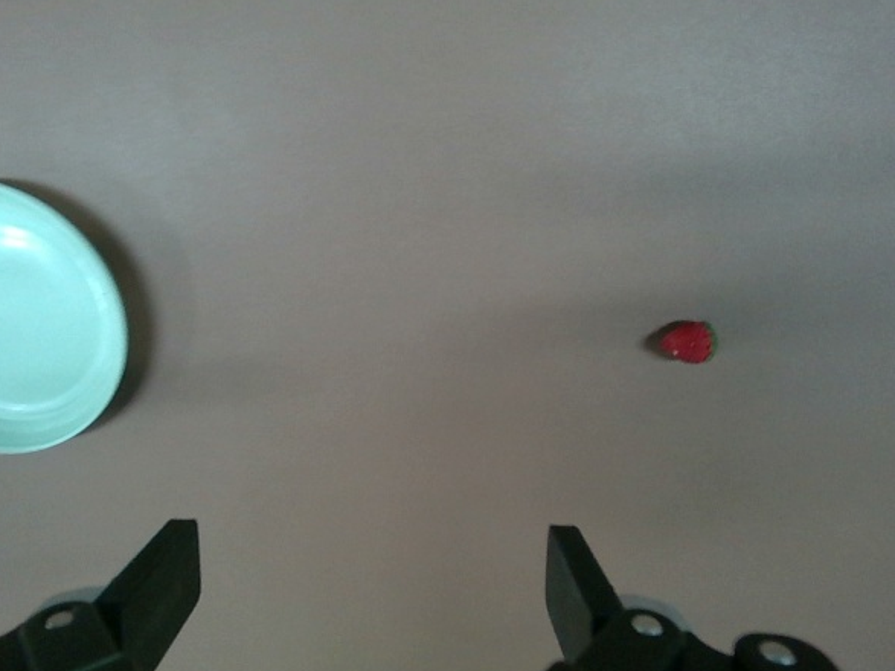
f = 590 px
lateral correction for the strawberry at pixel column 686, row 342: Right
the pale mint plate at pixel column 22, row 316 distance from fingertips: 38.9 cm
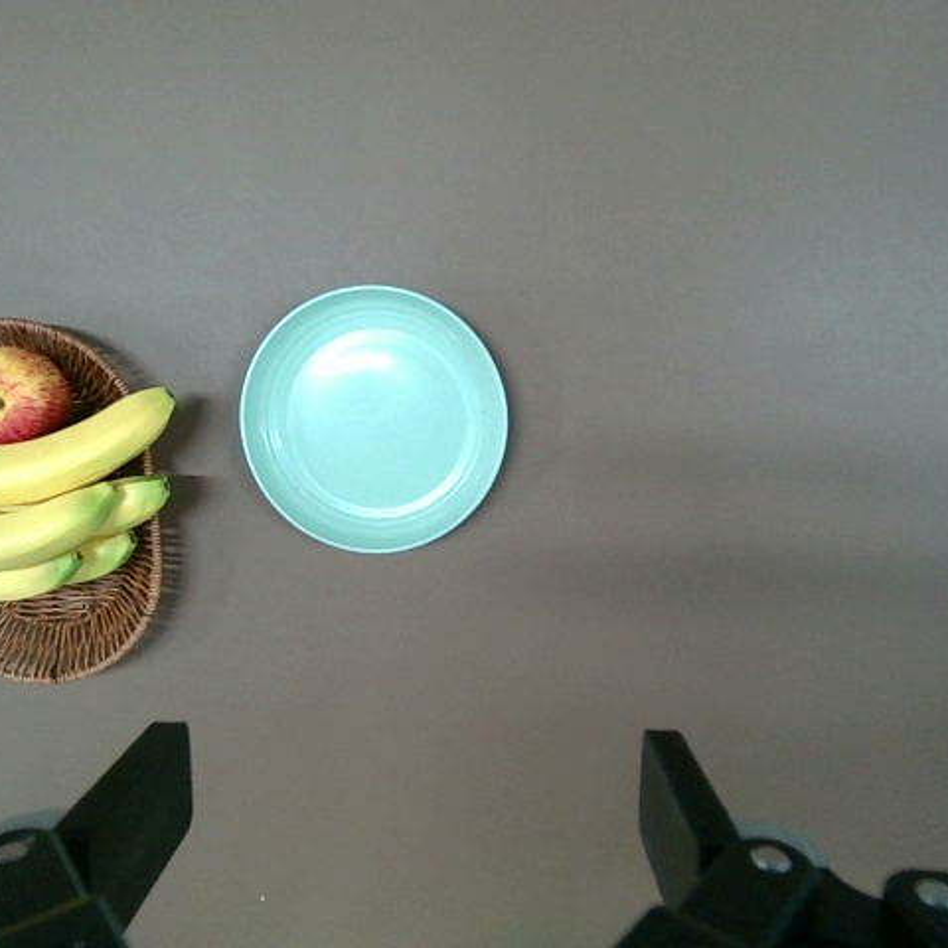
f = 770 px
lateral correction for the pale mint plate at pixel column 374, row 405: Left
